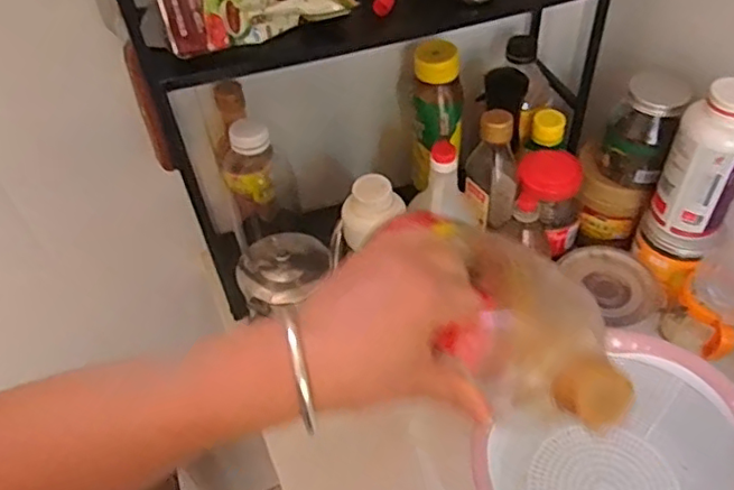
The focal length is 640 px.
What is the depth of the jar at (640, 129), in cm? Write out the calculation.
Opposite edges: (666, 71), (618, 184)
Actual size ≈ 14.7 cm
Size in the image = √((666 − 618)² + (184 − 71)²) = 123 px
Distance from the camera = focal length × actual size ÷ size in the image = 640 × 14.7 ÷ 123 = 76.5 cm
